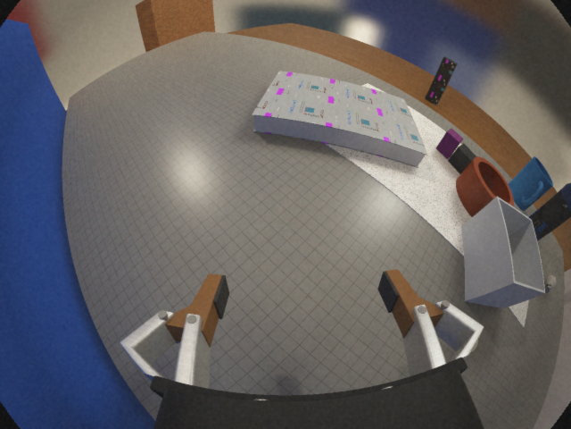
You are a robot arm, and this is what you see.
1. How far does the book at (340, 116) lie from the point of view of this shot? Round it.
25 cm
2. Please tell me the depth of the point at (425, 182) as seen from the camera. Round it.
24 cm
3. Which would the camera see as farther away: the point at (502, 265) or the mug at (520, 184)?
the mug at (520, 184)
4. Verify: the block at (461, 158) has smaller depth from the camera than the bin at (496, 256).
no
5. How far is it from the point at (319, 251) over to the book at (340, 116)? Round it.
18 cm
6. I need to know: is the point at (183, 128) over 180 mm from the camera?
yes
